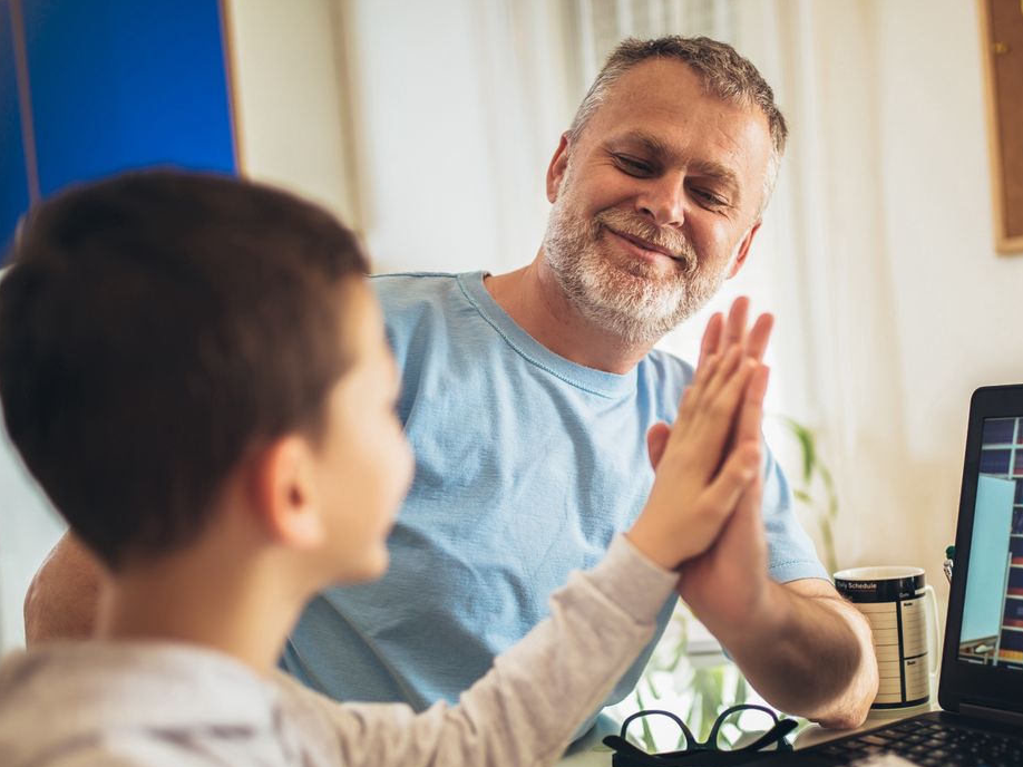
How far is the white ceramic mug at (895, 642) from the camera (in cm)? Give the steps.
Edges: (878, 566), (920, 707)
True size ≈ 15.3 cm
Size in pixels = √((920 − 878)² + (707 − 566)²) = 147 px
Focal length ≈ 1070 px
Distance = focal length × true size ÷ size in pixels = 1070 × 15.3 ÷ 147 = 111.4 cm
